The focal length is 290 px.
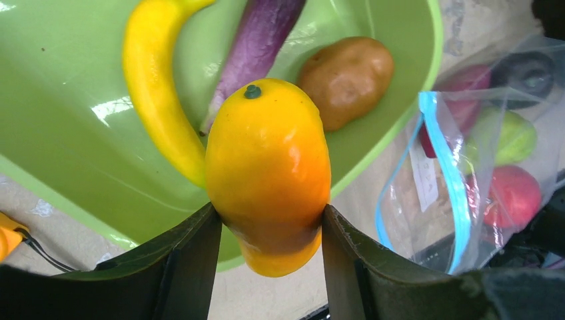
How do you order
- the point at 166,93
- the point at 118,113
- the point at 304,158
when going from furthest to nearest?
the point at 118,113 > the point at 166,93 > the point at 304,158

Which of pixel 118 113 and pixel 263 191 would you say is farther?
pixel 118 113

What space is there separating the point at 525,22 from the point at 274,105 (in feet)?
1.317

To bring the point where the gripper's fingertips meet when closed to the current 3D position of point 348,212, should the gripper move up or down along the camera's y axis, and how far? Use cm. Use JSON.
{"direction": "down", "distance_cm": 3.5}

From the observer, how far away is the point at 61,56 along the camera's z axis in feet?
0.674

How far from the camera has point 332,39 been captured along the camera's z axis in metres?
0.268

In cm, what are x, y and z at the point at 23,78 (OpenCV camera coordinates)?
(-17.8, -5.6, 19.3)

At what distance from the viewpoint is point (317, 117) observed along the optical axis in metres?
0.127

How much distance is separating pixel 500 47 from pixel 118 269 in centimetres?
43.7

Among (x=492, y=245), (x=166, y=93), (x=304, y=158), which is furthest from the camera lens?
(x=492, y=245)

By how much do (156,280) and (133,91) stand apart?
0.166m

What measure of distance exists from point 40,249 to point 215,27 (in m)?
0.230

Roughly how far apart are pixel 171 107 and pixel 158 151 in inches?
2.03

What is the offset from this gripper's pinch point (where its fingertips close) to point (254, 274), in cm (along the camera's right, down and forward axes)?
(-2.7, 9.9, 16.6)

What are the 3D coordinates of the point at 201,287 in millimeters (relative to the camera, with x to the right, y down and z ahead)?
(-32, 48, 108)

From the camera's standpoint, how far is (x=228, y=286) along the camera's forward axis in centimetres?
30.7

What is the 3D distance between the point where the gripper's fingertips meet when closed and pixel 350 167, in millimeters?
98

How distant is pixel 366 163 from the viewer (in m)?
0.224

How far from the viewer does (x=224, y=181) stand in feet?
0.396

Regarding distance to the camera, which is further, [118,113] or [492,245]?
[492,245]

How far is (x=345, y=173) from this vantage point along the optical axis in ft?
0.730

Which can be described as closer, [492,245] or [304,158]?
[304,158]

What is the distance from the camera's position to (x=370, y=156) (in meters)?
0.224

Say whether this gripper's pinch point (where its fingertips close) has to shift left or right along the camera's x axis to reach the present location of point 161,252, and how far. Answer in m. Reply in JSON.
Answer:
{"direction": "left", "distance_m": 0.029}

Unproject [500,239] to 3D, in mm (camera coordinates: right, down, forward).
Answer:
(237, 86, 315)

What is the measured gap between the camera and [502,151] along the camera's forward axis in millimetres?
307

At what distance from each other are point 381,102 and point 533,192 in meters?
0.233
